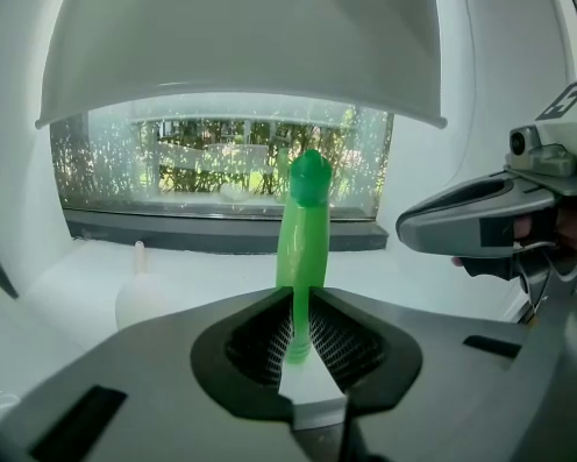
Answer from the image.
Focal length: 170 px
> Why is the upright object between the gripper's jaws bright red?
It is green, not red.
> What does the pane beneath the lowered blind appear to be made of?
The pane appears to be made of transparent glass.
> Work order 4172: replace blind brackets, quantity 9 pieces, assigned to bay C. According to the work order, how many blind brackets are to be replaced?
9 pieces.
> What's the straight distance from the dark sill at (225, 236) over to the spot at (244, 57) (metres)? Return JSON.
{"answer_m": 0.342}
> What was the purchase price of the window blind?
The photo cannot show its price.
